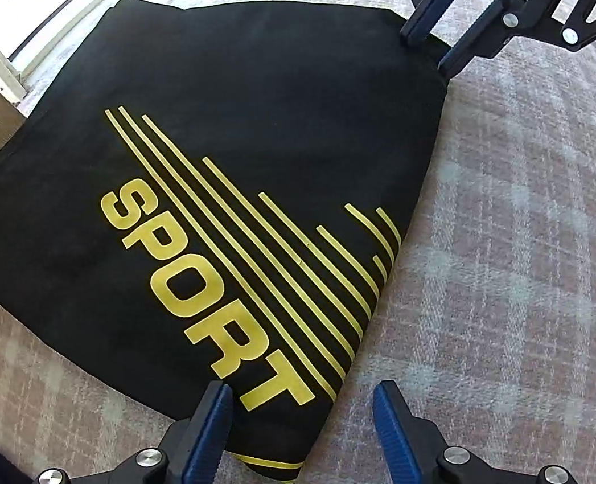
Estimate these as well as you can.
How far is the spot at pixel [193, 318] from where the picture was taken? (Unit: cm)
13.9 cm
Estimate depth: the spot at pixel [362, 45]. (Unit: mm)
196 mm
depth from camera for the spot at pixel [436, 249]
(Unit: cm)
16.0 cm
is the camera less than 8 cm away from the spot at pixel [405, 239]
no
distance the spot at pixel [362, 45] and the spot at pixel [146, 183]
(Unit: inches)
6.0 in
